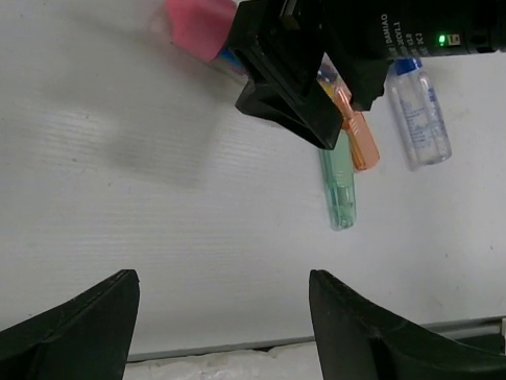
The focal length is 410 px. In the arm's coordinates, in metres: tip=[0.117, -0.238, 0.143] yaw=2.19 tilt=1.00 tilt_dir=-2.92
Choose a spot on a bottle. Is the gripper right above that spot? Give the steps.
Bottle: pixel (415, 104)
Spot straight below the gripper: (121, 259)
Gap right in the picture ≈ 0.271 m
Gap up in the picture ≈ 0.135 m
Picture right, in the arm's axes = (cos(yaw), sin(yaw)) = (cos(2.19), sin(2.19)) = (-0.580, 0.814)
Picture up, in the arm's axes = (-sin(yaw), cos(yaw)) = (-0.814, -0.580)
Move = gap right × picture right + gap up × picture up = 0.271 × (-0.580, 0.814) + 0.135 × (-0.814, -0.580) = (-0.267, 0.142) m
Target = tip + move = (0.117, -0.238) + (-0.267, 0.142) = (-0.150, -0.096) m
Distance to move = √((-0.267)² + 0.142²) = 0.302 m
Lined up (within 0.02 m)? 0.302 ≥ 0.02, so no
